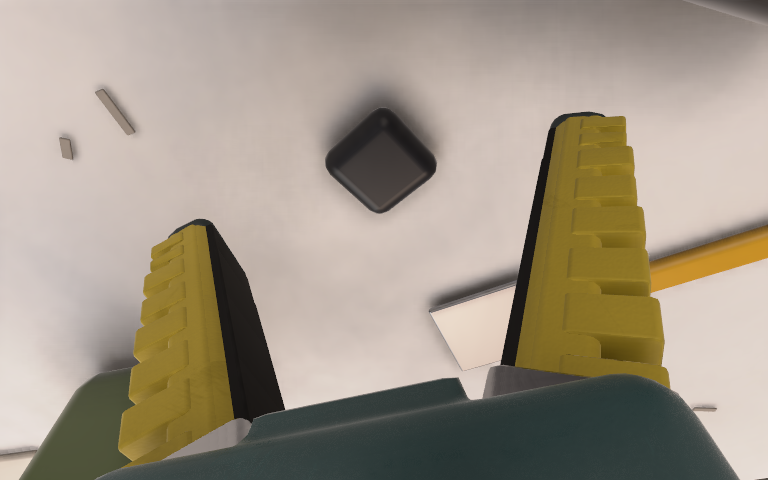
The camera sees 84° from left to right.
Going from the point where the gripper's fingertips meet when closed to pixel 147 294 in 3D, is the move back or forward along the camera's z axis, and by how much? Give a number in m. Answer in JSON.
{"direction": "back", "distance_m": 0.028}

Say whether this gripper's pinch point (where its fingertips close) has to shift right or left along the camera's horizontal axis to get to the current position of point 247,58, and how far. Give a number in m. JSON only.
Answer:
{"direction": "left", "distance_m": 0.047}

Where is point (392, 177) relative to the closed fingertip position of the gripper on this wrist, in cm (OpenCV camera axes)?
(0.4, -1.3, 2.3)

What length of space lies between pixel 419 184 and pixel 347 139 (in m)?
0.033

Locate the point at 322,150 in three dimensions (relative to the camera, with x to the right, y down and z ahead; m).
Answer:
(-0.025, -0.036, 0.170)

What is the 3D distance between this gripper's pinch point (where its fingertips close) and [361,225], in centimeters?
5.3

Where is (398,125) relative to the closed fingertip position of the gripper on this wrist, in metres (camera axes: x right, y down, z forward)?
(0.006, -0.031, 0.014)

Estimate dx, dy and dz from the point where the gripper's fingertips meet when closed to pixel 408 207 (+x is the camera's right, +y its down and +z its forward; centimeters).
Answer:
(1.2, -0.4, 4.7)

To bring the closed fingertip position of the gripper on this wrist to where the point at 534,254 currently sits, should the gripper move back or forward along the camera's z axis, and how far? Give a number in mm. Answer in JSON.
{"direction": "back", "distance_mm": 57}

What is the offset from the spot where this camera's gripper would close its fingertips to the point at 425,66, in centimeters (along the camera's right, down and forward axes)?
(1.6, -5.1, 1.2)

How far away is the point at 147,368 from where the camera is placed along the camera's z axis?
8.6cm

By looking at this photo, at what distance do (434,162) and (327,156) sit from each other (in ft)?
0.135

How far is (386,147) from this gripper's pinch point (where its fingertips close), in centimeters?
2.8

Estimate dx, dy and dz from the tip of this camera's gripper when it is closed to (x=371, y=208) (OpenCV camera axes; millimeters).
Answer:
(-4, -2, 33)

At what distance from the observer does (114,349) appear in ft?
0.783

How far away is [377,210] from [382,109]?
0.040 m

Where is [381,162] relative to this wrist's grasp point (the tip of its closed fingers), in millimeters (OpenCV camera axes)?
(0, -18, 20)

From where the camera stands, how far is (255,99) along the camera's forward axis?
0.518 ft

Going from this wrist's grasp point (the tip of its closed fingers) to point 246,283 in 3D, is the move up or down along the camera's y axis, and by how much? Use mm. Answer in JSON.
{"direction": "down", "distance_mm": 25}

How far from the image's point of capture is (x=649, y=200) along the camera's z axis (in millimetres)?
187
